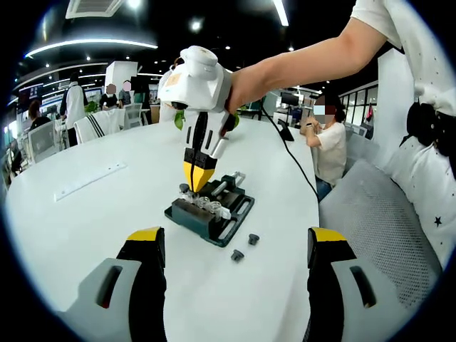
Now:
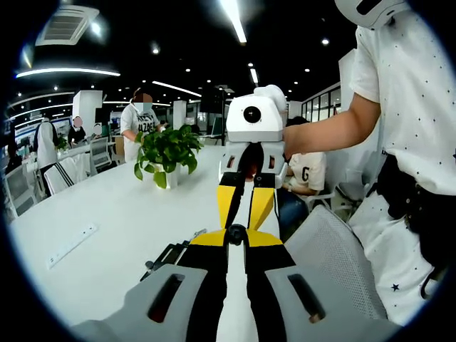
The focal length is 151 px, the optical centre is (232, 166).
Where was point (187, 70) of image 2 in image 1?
[227, 47]
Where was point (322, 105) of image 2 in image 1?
[358, 101]
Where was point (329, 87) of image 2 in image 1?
[366, 85]
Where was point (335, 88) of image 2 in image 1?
[373, 86]
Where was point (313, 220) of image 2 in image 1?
[352, 174]
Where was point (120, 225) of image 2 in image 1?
[151, 164]
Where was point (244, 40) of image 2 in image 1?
[286, 24]
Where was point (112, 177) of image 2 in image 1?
[147, 131]
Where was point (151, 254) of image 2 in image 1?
hidden
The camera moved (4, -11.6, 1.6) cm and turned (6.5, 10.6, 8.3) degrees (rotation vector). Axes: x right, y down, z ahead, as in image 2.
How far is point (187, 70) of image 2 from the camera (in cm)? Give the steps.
Same point in image 1: (227, 47)
Lens distortion: too large to triangulate
Depth: about 354.0 cm
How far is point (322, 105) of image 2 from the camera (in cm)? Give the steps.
Same point in image 1: (358, 101)
Lens distortion: too large to triangulate
Depth: about 383.6 cm
